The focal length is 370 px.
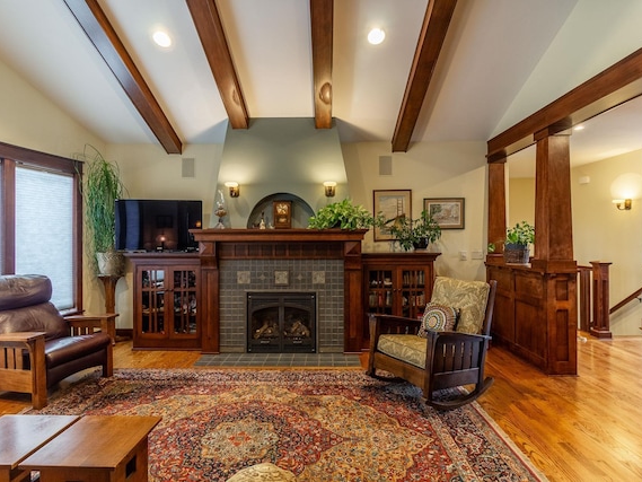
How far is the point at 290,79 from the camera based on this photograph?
4.17 m

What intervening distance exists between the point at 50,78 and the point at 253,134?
227 centimetres

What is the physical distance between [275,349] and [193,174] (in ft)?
8.83

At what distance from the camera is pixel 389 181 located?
5154 millimetres

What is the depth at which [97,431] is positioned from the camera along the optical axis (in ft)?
6.03

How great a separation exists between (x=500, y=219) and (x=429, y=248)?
40.3 inches

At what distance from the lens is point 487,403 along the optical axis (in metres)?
3.05

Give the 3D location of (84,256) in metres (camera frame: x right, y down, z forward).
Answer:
(-3.15, 0.21, 4.79)

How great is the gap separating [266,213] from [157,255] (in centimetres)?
148

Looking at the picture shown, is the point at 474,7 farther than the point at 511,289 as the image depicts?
No

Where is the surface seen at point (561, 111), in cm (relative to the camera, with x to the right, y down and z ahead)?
(230, -124, 355)

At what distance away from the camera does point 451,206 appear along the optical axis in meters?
5.14

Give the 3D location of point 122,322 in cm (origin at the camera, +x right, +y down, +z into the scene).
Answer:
(-280, 114, 509)

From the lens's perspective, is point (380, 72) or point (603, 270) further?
point (603, 270)

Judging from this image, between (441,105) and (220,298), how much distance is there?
11.6 ft

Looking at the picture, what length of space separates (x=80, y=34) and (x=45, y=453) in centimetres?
369

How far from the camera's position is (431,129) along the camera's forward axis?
4871 mm

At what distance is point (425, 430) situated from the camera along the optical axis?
2.59 metres

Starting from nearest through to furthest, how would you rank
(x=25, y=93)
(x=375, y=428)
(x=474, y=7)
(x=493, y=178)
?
(x=375, y=428)
(x=474, y=7)
(x=25, y=93)
(x=493, y=178)

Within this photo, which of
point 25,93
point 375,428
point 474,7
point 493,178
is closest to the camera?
point 375,428

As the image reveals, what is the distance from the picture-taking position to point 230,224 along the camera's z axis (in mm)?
4727

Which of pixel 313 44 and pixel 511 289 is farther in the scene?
pixel 511 289

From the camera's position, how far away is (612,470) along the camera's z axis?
2.19 m
